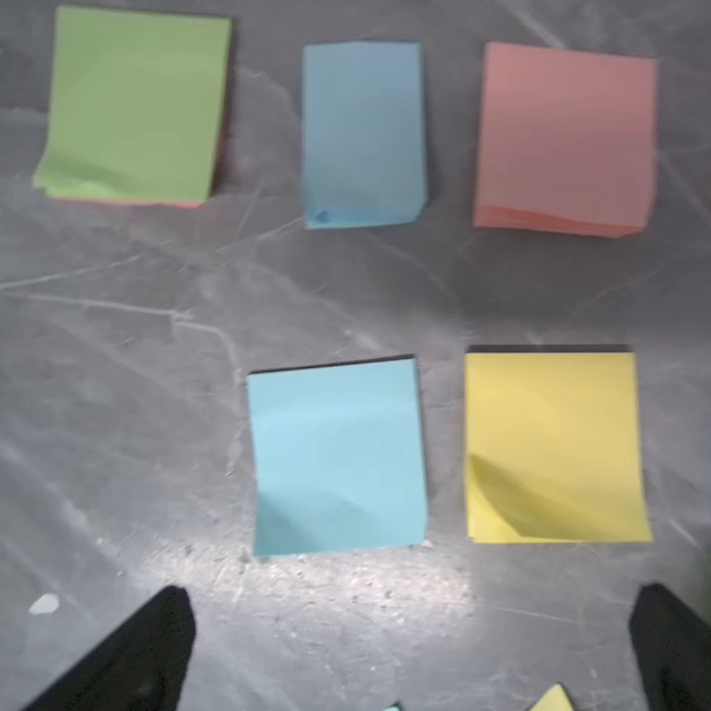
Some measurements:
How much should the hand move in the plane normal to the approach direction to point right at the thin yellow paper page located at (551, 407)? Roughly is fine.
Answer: The in-plane displacement from the gripper axis to the thin yellow paper page located at (551, 407) amounts to 68mm right and 25mm down.
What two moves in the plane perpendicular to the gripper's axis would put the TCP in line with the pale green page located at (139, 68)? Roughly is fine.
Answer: To line the gripper up with the pale green page located at (139, 68) in its own frame, it should move 118mm left and 104mm up.
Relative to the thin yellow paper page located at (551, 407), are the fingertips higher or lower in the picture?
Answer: The fingertips are lower in the picture.
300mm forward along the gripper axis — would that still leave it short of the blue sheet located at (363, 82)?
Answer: No.
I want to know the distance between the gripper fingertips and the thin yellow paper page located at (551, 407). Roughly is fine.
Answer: The gap is 134mm.
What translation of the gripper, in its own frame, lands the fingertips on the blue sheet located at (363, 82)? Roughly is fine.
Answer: The fingertips will meet the blue sheet located at (363, 82) after a gripper-frame move of 18mm left, 99mm up and 168mm forward.
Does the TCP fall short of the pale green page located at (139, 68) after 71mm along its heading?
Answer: Yes.
